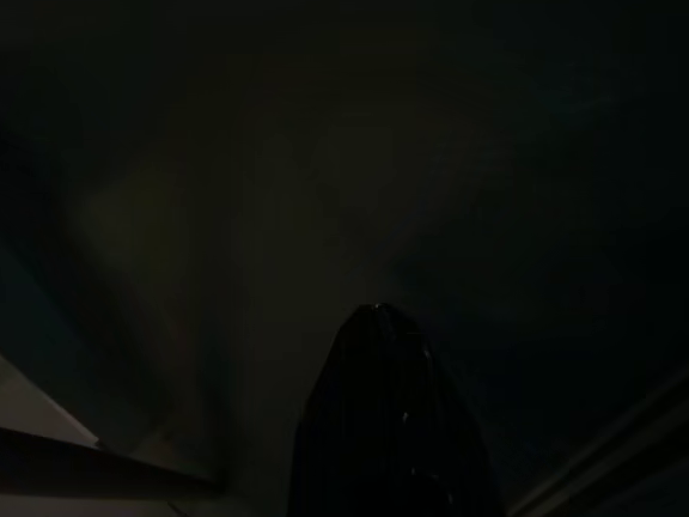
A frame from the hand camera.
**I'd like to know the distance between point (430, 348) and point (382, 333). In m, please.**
My estimate is 0.011 metres.

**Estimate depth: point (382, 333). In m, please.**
Roughly 0.097 metres from the viewpoint.

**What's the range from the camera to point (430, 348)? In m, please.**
Roughly 0.099 metres from the viewpoint.

